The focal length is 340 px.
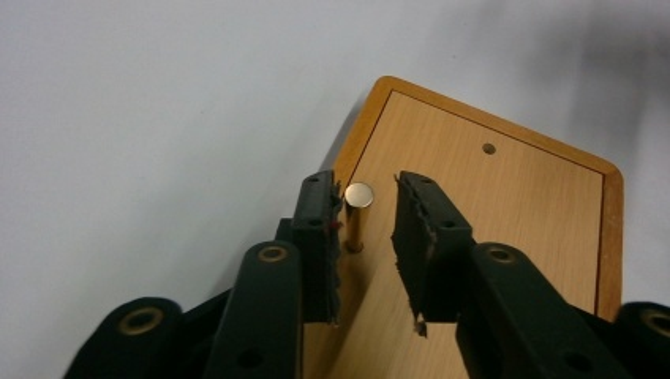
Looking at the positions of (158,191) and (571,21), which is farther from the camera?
(571,21)

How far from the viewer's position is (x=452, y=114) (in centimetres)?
15.7

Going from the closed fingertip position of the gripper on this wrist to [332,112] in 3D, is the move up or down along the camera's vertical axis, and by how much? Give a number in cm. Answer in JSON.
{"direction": "up", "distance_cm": 4.7}

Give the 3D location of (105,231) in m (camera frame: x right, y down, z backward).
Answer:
(-0.096, 0.017, -0.141)

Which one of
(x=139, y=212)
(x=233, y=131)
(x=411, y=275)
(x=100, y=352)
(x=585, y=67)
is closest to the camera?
(x=100, y=352)

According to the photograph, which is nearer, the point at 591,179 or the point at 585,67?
the point at 591,179

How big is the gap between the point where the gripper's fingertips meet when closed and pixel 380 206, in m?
0.02

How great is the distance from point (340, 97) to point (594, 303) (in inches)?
5.64

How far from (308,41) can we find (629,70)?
0.20 meters

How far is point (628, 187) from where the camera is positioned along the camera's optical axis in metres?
0.18

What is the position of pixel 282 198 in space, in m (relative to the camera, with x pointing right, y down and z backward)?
(-0.024, 0.004, -0.155)

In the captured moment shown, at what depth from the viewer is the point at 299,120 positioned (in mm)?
174

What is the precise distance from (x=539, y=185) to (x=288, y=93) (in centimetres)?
12.7

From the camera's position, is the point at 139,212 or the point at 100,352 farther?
the point at 139,212

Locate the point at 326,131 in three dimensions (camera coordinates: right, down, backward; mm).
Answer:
(-4, -29, -173)

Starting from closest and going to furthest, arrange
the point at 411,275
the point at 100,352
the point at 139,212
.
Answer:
the point at 100,352 < the point at 411,275 < the point at 139,212

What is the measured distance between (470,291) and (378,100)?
0.11 meters

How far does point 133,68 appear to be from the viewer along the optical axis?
179 mm

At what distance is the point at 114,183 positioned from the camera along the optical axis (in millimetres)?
151

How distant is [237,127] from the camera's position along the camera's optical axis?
16.9cm

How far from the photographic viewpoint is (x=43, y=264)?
134 millimetres

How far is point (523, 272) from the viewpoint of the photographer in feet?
0.21

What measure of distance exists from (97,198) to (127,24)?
10.8 centimetres

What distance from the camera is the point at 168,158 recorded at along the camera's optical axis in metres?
0.16

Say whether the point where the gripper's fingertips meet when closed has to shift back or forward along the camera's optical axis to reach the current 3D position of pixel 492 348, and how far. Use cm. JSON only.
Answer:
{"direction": "back", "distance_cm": 5.0}

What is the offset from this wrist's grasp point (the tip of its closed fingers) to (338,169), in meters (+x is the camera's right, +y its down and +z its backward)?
(-0.008, -0.016, -0.027)

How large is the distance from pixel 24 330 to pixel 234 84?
135 millimetres
